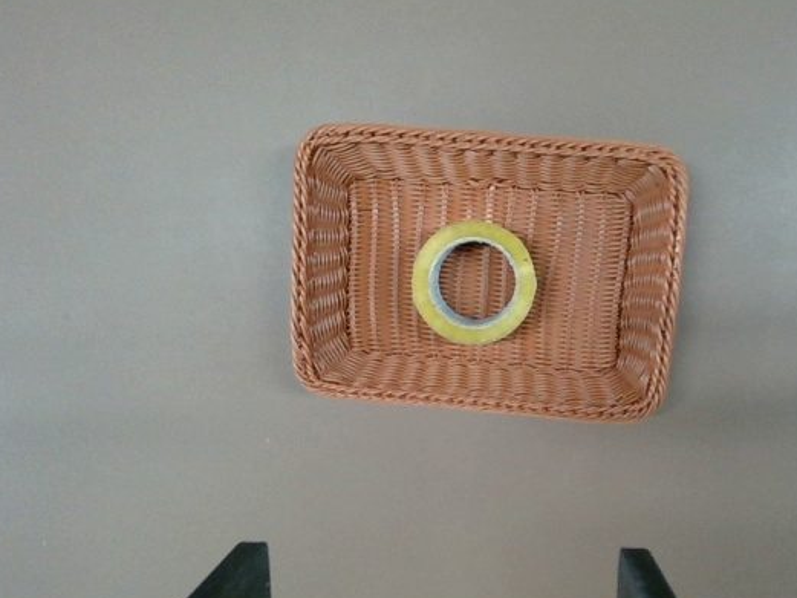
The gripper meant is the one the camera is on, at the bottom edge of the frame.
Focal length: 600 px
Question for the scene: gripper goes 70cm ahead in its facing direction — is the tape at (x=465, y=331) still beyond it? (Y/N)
N.
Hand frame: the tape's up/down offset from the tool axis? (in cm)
5.2cm up.
